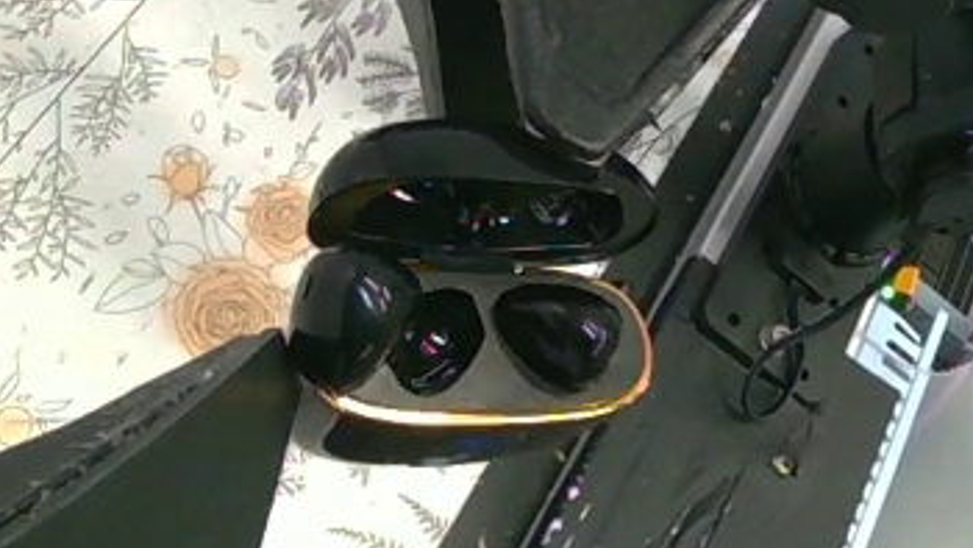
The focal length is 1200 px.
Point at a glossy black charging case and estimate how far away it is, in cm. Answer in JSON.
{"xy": [465, 349], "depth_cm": 15.7}
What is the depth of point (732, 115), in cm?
57.3
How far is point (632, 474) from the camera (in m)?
0.476
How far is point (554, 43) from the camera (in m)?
0.172
